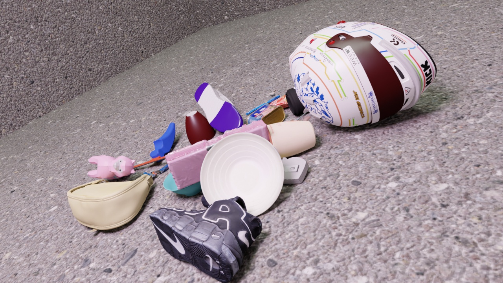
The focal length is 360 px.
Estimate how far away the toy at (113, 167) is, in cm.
104.4
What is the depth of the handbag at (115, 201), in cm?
91.9
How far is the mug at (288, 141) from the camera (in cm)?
86.7
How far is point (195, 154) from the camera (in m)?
0.782
